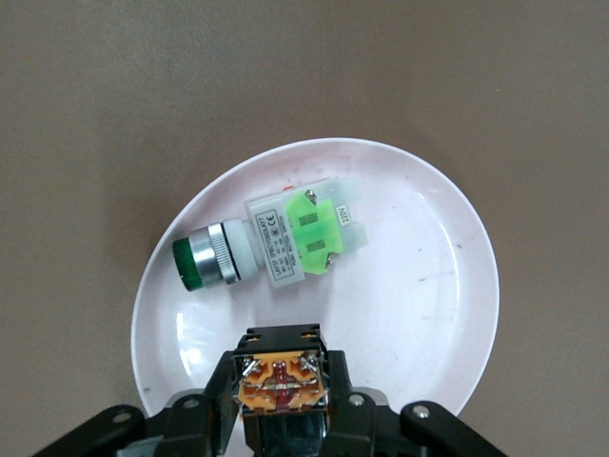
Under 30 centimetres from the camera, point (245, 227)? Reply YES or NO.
YES
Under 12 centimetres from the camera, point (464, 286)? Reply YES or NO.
NO
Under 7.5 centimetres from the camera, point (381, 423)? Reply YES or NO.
NO
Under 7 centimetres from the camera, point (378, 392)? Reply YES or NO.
NO
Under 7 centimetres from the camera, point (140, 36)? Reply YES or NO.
NO
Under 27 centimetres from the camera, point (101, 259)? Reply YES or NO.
YES
